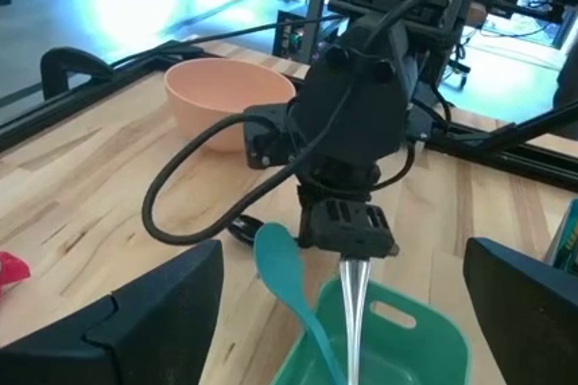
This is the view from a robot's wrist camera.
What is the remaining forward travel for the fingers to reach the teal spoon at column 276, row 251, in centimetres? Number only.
17.8
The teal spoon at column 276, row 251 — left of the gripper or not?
Yes.
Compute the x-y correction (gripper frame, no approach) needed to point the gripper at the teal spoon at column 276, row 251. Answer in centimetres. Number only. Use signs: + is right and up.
[-3.5, -9.5]
